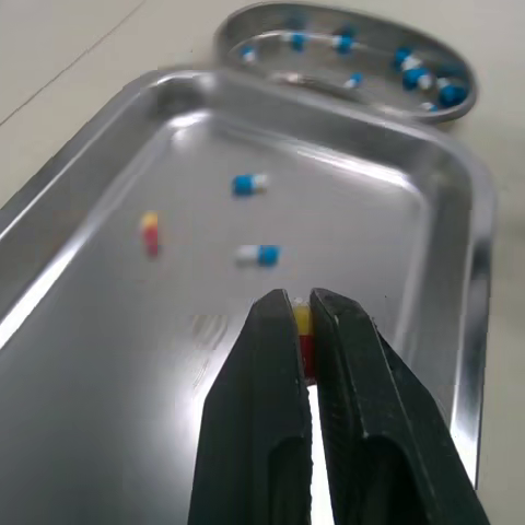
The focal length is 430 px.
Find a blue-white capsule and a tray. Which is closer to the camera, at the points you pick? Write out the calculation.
Blue-white capsule: at (248, 254), depth ≈ 21.0 cm
Tray: at (260, 27), depth ≈ 32.1 cm
Depths: 21.0 < 32.1
Closer: blue-white capsule
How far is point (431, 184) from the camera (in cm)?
23.8
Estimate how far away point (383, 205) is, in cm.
23.5
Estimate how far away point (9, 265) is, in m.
0.180
